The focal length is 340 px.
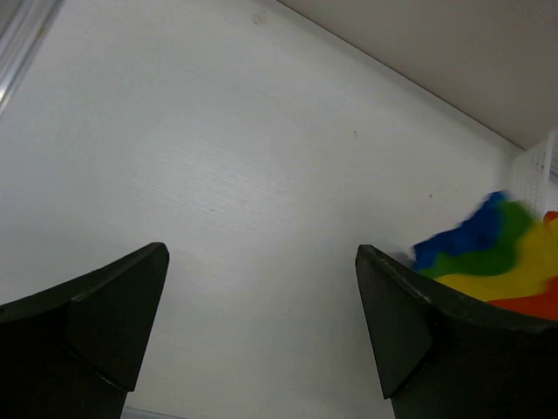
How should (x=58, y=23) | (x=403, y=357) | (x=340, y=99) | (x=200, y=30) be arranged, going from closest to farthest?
(x=403, y=357) → (x=58, y=23) → (x=200, y=30) → (x=340, y=99)

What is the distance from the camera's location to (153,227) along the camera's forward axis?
1.623 feet

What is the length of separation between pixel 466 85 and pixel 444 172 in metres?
0.17

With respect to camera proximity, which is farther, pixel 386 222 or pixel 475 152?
pixel 475 152

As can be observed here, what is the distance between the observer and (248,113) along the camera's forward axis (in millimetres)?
566

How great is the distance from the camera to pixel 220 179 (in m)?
0.54

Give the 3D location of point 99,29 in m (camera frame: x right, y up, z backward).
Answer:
(-0.256, 0.272, -0.501)

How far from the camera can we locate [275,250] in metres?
0.56

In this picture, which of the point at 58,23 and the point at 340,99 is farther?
the point at 340,99

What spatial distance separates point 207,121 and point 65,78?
20.4cm

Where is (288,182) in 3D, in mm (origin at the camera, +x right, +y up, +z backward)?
(27, 52, -577)

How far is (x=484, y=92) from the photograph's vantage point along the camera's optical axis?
666 mm

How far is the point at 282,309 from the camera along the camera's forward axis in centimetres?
54.9

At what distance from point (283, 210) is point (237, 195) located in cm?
8.2

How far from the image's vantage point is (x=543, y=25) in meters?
0.51

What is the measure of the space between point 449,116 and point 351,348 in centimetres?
52.0

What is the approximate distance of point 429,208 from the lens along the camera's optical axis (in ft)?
2.23
